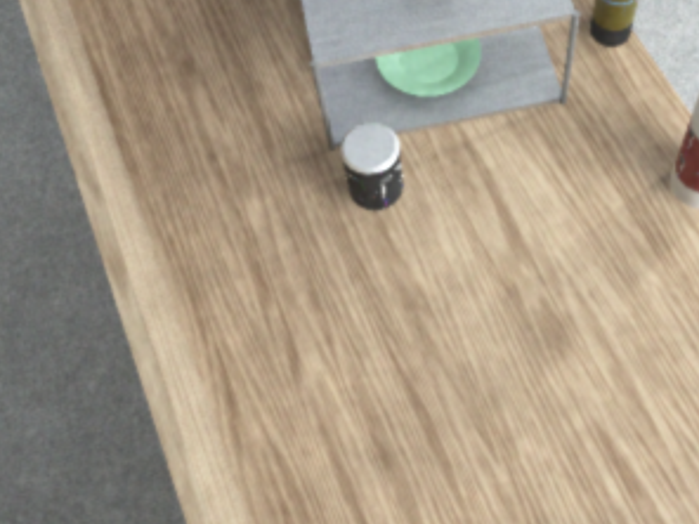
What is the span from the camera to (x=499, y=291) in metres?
1.313

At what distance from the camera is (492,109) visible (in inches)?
55.70

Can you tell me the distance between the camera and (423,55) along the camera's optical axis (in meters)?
1.460

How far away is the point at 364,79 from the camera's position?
145.7 centimetres

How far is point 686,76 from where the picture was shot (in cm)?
215.1

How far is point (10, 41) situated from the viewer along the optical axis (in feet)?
7.748

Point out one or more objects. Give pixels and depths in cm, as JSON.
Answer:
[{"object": "can", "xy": [371, 166], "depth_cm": 128.2}]

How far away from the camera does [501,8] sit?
1256 millimetres

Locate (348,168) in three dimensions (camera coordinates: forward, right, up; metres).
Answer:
(1.298, -0.001, 0.117)

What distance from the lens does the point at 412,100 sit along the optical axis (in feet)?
4.705

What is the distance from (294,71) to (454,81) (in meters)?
0.236

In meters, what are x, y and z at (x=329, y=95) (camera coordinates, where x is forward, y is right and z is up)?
(1.451, -0.028, 0.234)
